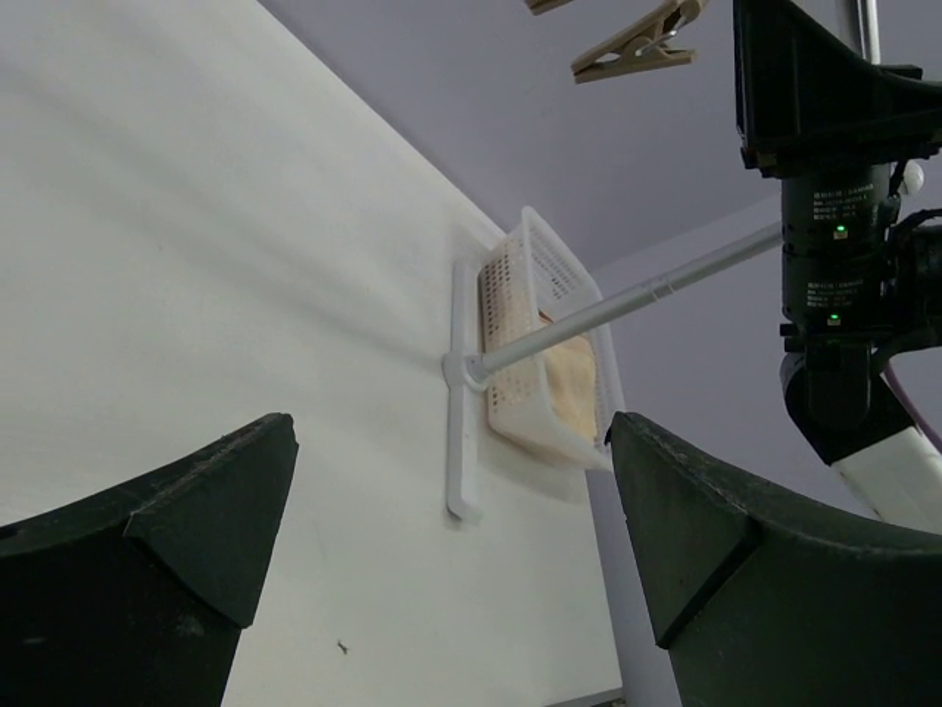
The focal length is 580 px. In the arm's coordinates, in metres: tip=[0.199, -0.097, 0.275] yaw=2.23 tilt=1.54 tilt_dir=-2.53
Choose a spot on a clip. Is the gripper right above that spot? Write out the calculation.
Clip: pixel (639, 47)
Going straight down, the gripper lands at: (6, 587)
Error right in the image ≈ 0.079 m
Error up in the image ≈ 0.252 m
Image right, in the arm's axes = (cos(yaw), sin(yaw)) = (cos(2.23), sin(2.23)) = (-0.612, 0.790)
Image up, in the arm's axes = (-sin(yaw), cos(yaw)) = (-0.790, -0.612)
Move = error right × image right + error up × image up = 0.079 × (-0.612, 0.790) + 0.252 × (-0.790, -0.612) = (-0.247, -0.092) m
Target = tip + move = (0.199, -0.097) + (-0.247, -0.092) = (-0.048, -0.189) m
Distance to move = √((-0.247)² + (-0.092)²) = 0.264 m
Lined up (within 0.02 m)? 0.264 ≥ 0.02, so no
